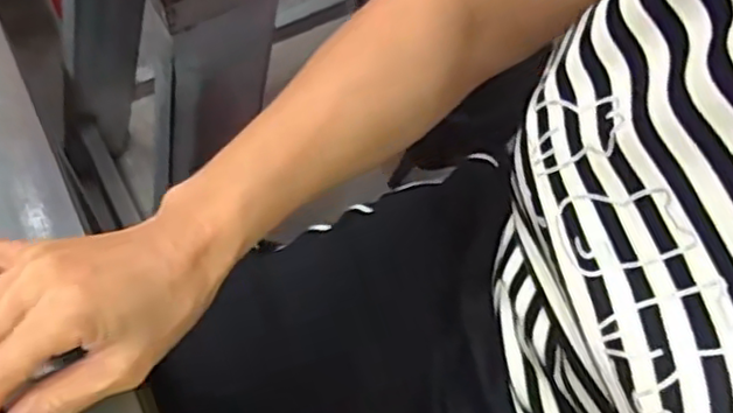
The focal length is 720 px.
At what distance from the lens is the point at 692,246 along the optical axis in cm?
26.3

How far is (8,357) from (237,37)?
39.7cm

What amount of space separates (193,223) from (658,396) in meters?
0.193

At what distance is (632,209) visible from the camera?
10.82 inches

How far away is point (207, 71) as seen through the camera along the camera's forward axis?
61.6cm

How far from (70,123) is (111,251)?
31.68 inches

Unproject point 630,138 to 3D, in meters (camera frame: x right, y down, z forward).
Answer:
(0.085, -0.024, 0.266)

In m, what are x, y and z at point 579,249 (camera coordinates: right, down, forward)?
(0.076, 0.015, 0.293)

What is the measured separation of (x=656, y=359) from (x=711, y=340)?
1.9 cm

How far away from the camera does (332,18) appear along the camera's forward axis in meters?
1.185

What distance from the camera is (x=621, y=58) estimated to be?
10.59 inches

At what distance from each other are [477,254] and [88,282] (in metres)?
0.271

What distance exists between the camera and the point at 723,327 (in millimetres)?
259

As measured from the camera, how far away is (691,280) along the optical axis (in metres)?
0.266

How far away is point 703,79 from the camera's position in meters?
0.244

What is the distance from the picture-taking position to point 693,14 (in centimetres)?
24.2

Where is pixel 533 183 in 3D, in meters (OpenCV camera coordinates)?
(0.063, -0.010, 0.309)
